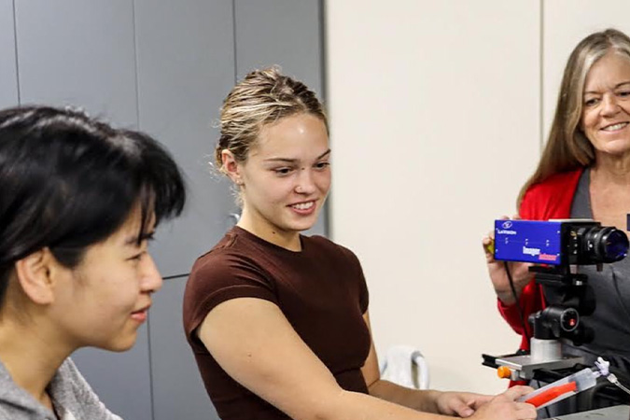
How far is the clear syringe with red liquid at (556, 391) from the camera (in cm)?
274.1
